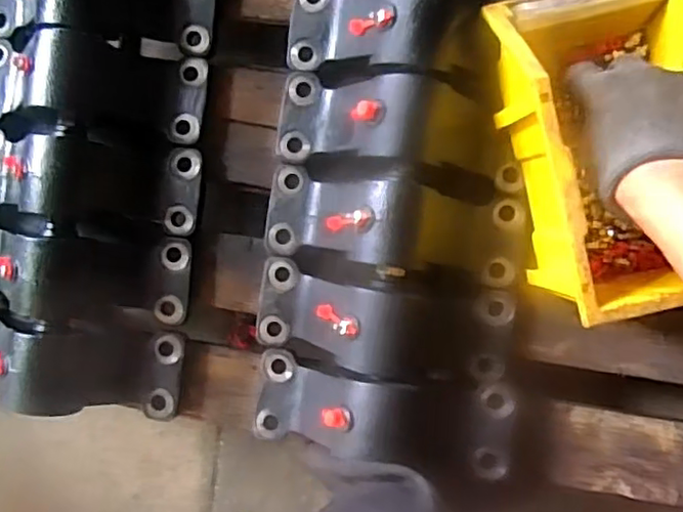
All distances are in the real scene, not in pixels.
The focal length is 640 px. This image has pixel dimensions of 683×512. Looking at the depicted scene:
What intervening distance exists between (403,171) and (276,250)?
13.6 cm

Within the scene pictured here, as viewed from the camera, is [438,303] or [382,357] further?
[438,303]

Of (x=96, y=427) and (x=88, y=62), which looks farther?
(x=96, y=427)

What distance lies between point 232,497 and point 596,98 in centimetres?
56.4

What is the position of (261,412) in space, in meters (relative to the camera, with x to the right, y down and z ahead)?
(-0.072, 0.140, 0.572)

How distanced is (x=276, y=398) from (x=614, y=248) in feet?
1.032

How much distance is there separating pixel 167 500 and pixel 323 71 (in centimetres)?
51.3

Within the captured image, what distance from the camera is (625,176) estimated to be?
449mm

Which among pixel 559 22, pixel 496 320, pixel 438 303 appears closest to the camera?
pixel 559 22

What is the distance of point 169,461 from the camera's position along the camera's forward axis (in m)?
0.735

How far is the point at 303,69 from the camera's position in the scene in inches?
22.53

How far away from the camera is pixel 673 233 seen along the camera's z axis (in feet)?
1.346

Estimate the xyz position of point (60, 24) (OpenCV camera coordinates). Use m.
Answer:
(-0.241, -0.200, 0.537)

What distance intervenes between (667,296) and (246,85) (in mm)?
393

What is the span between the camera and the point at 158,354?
0.578m

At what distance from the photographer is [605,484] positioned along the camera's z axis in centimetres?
55.4

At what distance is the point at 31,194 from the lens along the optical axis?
20.66 inches

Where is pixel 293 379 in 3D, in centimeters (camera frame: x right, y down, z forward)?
(-4.3, 11.0, 56.8)

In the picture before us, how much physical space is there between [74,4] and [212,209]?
0.697 feet

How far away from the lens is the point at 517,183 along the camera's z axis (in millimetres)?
561

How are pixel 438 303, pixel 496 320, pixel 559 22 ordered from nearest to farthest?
pixel 559 22
pixel 496 320
pixel 438 303

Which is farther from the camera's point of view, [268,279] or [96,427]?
[96,427]

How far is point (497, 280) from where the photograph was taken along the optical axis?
1.860 ft
